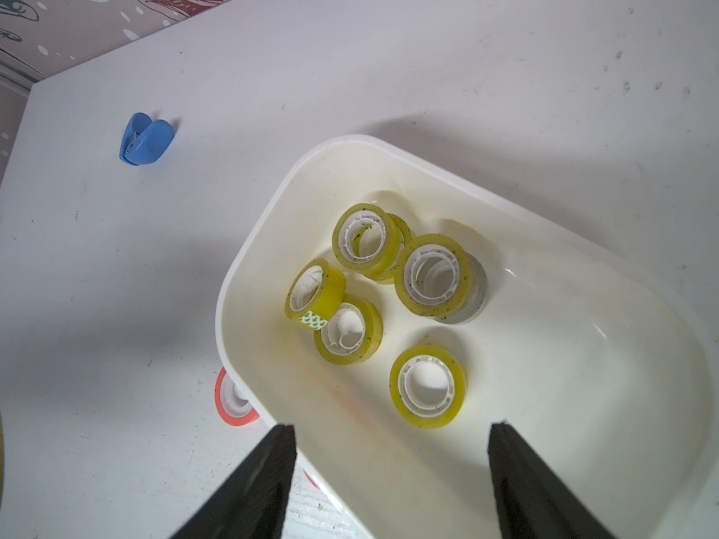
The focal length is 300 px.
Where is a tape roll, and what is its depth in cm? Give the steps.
Location: (428, 377)
Opposite edges: (389, 386), (466, 386)
Size in pixels = 466 - 389 = 77 px
Real size ~ 4.9 cm
Depth = focal length * real size / size in pixels = 300 * 4.9 / 77 = 19.1 cm
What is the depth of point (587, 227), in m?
0.20
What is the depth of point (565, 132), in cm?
21.6
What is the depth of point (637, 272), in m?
0.13
